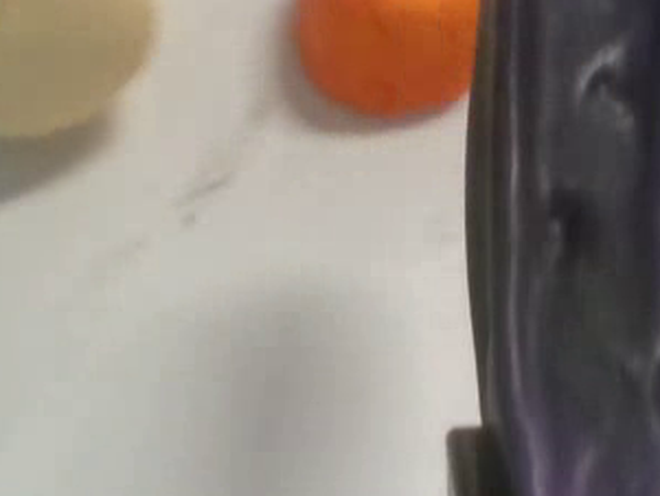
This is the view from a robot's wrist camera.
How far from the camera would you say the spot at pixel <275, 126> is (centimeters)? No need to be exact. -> Roughly 40 cm.
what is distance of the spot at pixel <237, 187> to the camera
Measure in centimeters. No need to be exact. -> Estimated at 39 cm.
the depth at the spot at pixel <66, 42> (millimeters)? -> Maybe 333 mm.
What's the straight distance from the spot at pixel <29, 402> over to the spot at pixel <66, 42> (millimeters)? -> Somewhere around 96 mm.
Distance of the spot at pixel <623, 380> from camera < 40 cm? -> Yes.
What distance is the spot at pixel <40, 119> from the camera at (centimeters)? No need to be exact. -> Close to 36 cm.
